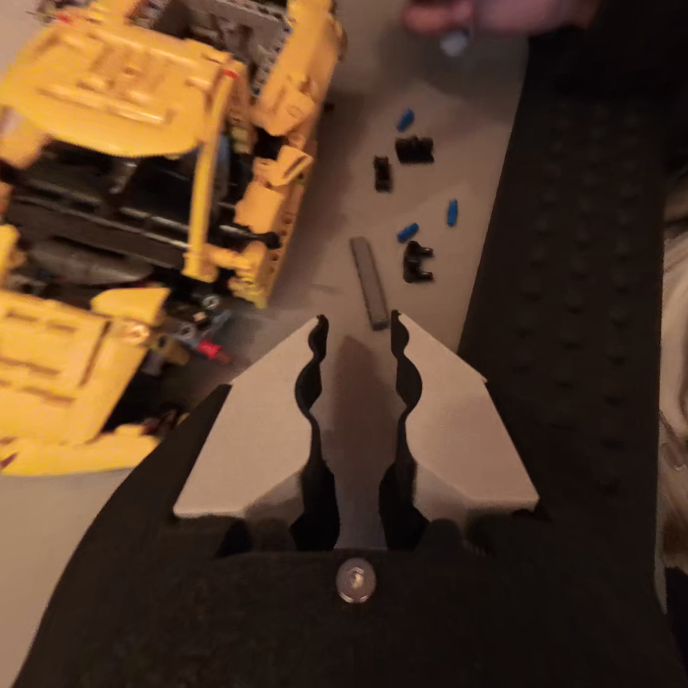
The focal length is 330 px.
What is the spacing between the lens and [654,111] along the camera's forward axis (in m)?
0.22

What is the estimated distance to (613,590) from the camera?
0.161ft

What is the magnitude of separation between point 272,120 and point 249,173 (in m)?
0.03

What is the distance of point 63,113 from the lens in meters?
0.12

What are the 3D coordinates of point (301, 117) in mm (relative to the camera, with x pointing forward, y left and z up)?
(161, 20, 108)

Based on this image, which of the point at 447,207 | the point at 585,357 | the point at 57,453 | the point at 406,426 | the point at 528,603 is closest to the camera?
the point at 528,603

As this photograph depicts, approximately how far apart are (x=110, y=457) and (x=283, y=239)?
0.13m

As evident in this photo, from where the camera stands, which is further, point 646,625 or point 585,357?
point 585,357

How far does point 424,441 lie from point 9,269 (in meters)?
0.16

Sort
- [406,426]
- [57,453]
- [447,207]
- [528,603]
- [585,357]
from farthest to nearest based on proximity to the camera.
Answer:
[447,207]
[585,357]
[57,453]
[406,426]
[528,603]

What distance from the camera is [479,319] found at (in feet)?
0.57

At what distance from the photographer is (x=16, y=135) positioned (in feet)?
0.49

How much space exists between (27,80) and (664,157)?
328 millimetres

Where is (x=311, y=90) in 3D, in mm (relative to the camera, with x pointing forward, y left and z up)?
(174, 16, 131)

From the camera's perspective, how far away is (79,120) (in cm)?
12.2

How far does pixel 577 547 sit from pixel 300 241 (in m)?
0.18

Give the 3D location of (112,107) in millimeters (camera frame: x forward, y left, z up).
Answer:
(126, 82, 84)

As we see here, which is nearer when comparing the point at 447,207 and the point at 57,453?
the point at 57,453

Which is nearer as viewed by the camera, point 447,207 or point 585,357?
point 585,357

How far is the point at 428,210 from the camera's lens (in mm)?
209

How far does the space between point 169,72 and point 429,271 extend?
146 millimetres

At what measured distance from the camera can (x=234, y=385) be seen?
0.10m

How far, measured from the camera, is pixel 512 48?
0.864 feet
